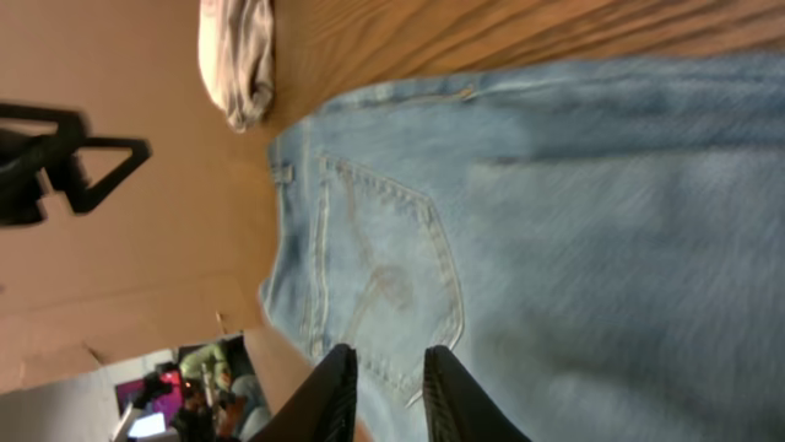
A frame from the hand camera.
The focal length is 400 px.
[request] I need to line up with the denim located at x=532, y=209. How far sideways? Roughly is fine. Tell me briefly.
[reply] Should be 5 centimeters right.
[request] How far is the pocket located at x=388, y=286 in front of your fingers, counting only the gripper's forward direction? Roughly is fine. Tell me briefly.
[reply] Estimated 12 centimeters.
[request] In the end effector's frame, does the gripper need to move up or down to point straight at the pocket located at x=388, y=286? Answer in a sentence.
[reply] Go down.
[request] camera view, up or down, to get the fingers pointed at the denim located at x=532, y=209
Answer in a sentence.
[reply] Camera frame says up.
